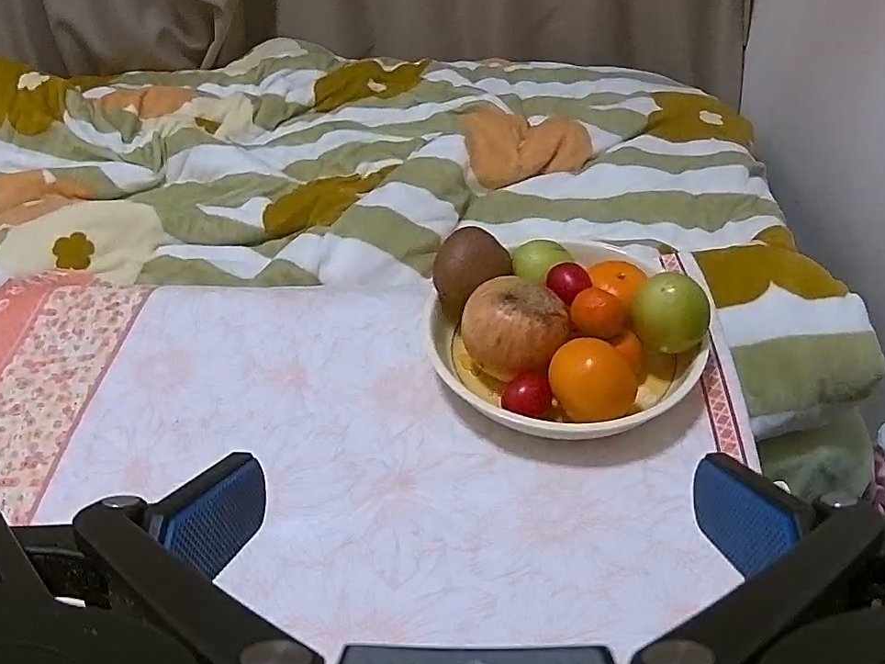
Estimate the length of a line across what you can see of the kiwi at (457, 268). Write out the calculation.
Physical size: about 5.6 cm
Edges: (434, 284), (498, 241)
Size in pixels = sqrt((498 - 434)^2 + (284 - 241)^2) = 77 px
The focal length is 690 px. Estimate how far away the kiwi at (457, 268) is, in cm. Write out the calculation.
Distance = focal length * physical size / size in pixels = 690 * 5.6 / 77 = 50.2 cm
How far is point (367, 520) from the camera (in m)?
0.391
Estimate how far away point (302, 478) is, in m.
0.414
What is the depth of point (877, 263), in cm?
93.7
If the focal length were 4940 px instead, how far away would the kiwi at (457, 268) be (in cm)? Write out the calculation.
Distance = focal length * physical size / size in pixels = 4940 * 5.6 / 77 = 359.3 cm
